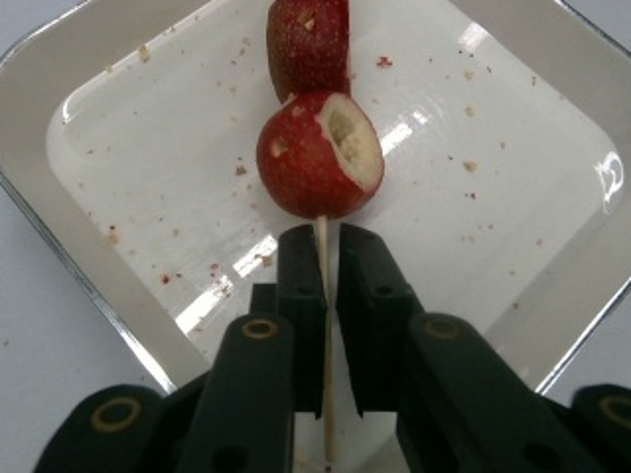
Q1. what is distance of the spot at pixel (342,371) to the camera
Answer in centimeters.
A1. 9.4 centimeters.

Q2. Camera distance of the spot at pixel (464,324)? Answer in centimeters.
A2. 6.9 centimeters.

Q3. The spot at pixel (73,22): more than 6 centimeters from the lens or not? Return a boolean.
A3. True

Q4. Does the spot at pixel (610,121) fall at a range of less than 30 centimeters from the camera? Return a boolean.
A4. True

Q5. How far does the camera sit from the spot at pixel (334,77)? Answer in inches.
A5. 3.8 inches.

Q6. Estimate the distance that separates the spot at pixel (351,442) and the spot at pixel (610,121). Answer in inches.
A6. 4.8 inches.

